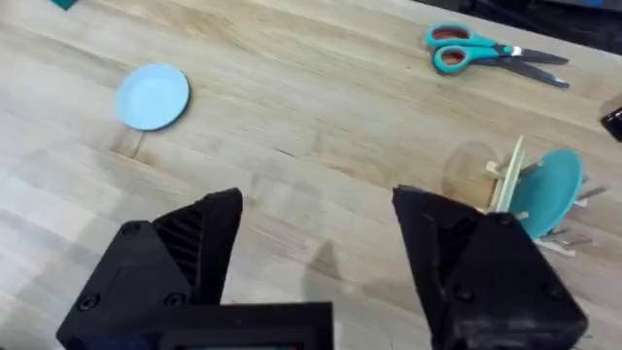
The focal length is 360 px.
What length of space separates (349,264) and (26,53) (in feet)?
2.091

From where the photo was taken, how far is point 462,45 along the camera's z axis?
20.44 inches

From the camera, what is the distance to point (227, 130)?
530 mm

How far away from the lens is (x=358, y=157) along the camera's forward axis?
1.650 ft

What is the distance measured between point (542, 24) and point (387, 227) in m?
1.618

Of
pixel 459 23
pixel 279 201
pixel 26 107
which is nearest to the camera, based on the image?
pixel 279 201

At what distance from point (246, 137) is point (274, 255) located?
0.578ft

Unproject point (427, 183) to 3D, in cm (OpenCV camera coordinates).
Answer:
(15.2, 1.9, 48.4)

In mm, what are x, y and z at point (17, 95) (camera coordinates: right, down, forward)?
(-483, -120, 576)

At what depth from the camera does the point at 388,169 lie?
1.620 ft

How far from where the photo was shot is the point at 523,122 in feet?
1.643

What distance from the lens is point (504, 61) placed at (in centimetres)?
52.2

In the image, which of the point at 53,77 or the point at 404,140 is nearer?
the point at 404,140

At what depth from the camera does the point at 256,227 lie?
0.483m

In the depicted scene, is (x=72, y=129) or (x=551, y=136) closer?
(x=551, y=136)

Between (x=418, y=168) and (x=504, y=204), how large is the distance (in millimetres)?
137

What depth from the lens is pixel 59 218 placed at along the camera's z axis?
1.664ft

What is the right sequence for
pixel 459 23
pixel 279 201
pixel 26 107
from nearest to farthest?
pixel 279 201 → pixel 459 23 → pixel 26 107

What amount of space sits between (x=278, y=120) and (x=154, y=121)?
18.9cm

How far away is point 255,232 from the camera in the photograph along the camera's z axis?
1.576 feet

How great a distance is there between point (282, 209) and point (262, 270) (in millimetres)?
84

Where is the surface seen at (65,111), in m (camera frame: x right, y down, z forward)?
(-0.395, -0.092, 0.561)

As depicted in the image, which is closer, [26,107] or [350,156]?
[350,156]
